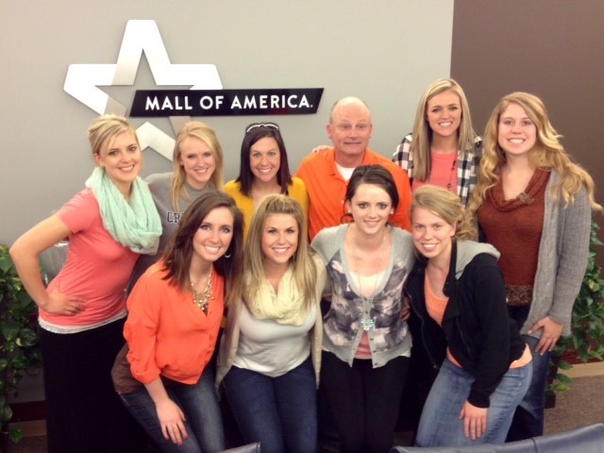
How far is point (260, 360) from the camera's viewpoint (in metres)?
2.28

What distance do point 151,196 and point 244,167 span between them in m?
0.44

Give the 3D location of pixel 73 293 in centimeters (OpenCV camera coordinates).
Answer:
(-90, 26, 220)

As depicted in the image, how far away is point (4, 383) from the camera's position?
2.66 m

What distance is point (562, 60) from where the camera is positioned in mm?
3328

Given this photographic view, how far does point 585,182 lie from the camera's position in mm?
2227

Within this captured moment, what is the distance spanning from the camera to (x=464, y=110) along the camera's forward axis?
2.54 m

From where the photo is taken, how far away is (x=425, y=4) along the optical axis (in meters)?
3.07

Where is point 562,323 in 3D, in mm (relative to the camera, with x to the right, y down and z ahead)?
(1079, 400, 2309)

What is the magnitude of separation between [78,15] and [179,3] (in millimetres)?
488

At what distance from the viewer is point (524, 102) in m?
2.28

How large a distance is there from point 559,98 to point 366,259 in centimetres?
194

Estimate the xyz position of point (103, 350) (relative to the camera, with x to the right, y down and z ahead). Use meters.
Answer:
(-0.83, 0.52, 2.32)

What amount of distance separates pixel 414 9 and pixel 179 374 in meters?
2.26

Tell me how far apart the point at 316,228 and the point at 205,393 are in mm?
915

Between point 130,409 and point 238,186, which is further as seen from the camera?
point 238,186

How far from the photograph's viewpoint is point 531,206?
7.36ft

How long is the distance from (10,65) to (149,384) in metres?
1.73

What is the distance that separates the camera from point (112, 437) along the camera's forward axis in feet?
8.14

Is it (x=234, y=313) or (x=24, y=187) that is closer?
(x=234, y=313)

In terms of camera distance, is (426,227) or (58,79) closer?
(426,227)
